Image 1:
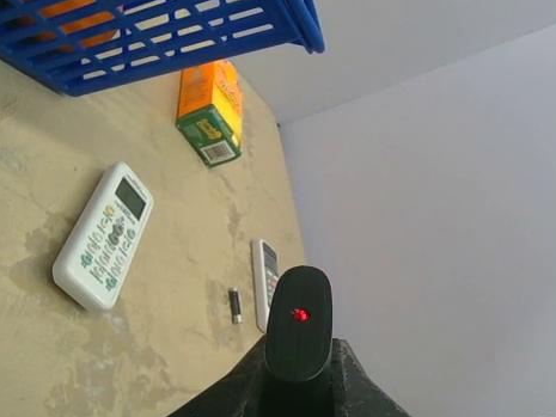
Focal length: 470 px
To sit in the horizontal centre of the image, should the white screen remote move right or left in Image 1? right
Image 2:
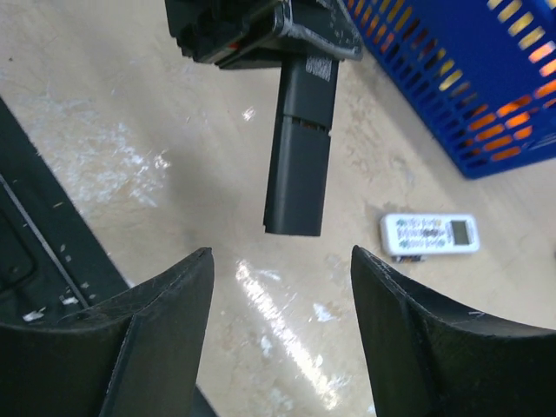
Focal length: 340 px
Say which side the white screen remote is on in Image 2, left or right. right
